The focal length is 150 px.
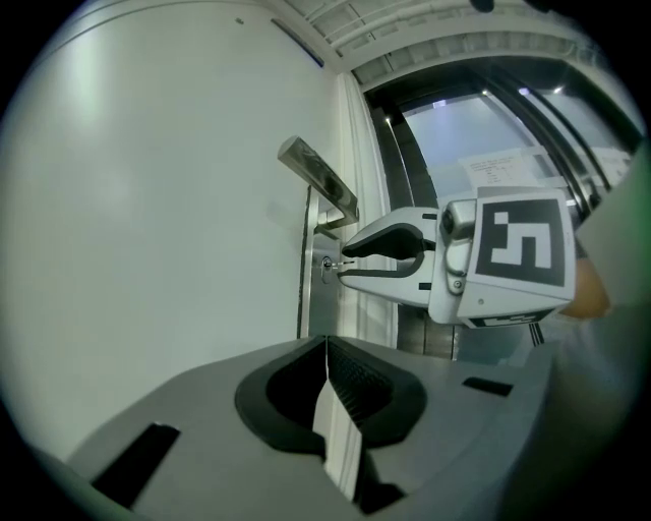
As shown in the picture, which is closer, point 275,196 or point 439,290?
point 439,290

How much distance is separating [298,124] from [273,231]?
212mm

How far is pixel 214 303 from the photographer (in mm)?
104

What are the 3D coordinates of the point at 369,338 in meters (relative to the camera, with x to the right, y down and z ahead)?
(0.073, 0.130, 0.236)

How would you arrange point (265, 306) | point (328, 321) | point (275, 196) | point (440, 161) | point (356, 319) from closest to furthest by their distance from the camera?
point (265, 306)
point (275, 196)
point (328, 321)
point (356, 319)
point (440, 161)

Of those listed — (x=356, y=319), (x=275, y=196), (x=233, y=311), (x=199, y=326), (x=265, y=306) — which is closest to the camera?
(x=199, y=326)

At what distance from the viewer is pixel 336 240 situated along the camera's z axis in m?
0.231

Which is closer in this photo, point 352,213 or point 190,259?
point 190,259

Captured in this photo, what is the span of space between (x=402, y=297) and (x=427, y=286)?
0.023 meters

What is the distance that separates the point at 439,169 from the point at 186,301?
914 millimetres

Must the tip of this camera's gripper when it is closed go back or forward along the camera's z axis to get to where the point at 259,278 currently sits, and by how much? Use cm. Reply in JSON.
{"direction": "forward", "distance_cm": 3.1}

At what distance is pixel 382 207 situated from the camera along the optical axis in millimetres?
334

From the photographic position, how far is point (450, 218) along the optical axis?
0.309 feet

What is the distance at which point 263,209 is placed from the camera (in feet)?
0.498

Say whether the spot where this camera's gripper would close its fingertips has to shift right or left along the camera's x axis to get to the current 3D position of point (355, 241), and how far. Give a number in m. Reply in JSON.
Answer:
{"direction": "right", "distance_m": 0.026}

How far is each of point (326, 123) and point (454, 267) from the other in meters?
0.393

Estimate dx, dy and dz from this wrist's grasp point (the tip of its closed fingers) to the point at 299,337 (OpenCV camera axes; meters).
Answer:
(-0.039, 0.036, 0.056)

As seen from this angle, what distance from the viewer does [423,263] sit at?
0.120 metres

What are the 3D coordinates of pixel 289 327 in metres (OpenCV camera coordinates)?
(-0.040, 0.073, 0.159)

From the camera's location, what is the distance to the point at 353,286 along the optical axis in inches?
6.16

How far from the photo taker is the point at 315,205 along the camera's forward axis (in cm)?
20.7

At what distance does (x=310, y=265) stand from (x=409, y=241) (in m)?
0.116

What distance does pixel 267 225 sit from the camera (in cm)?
15.3

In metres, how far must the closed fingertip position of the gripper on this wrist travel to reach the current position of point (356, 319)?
0.124

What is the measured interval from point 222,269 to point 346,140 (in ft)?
1.294

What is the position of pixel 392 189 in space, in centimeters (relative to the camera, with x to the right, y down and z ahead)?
(27.1, -29.3, 56.8)

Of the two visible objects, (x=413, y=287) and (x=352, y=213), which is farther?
(x=352, y=213)
